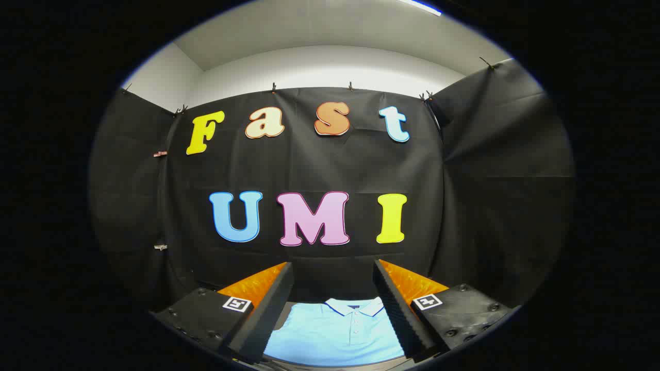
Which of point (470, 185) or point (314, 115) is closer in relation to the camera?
point (470, 185)

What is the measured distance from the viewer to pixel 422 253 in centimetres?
86.5

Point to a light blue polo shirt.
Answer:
[335,332]

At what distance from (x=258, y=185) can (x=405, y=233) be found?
0.87 m

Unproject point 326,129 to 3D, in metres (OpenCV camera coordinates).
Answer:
(-0.048, -0.427, 0.940)

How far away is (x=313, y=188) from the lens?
0.87m

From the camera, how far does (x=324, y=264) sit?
821 mm

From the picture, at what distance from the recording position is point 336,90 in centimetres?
100.2

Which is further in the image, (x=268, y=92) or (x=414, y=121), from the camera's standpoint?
(x=414, y=121)

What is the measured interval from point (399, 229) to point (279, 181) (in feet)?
2.36

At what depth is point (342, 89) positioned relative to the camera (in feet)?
3.31

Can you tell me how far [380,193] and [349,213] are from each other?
213 mm

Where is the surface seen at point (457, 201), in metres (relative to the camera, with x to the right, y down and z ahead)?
(0.740, 0.066, 0.823)

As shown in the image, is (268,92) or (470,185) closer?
(470,185)

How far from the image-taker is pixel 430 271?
856 millimetres

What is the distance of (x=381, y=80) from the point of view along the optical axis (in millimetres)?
1121

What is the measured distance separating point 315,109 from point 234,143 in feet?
1.82

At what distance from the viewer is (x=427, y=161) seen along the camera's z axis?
37.76 inches
